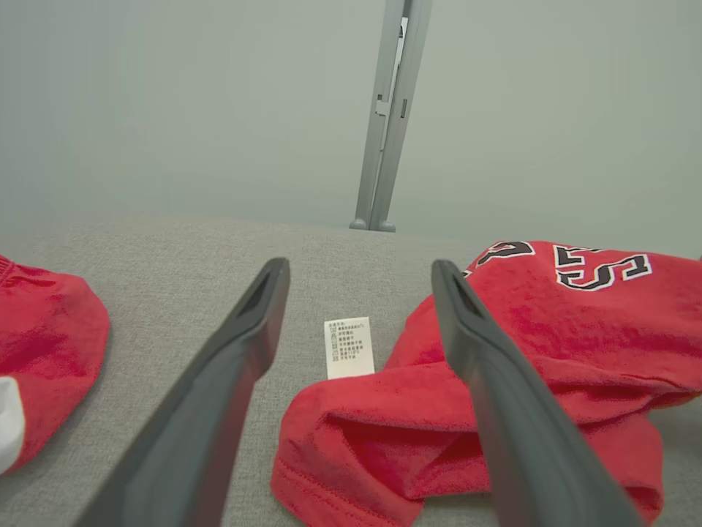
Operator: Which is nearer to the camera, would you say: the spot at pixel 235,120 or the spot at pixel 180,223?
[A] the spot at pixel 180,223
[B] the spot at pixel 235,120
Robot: A
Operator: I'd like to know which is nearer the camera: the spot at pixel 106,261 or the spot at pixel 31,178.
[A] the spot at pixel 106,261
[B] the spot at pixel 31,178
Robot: A
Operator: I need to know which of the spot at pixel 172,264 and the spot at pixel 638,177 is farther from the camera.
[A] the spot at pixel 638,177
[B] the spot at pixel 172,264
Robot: A
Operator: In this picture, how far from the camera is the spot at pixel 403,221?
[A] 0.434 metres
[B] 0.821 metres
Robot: B
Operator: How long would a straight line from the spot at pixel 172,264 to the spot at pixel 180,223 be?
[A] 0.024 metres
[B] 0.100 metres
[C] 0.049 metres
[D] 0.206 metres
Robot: B
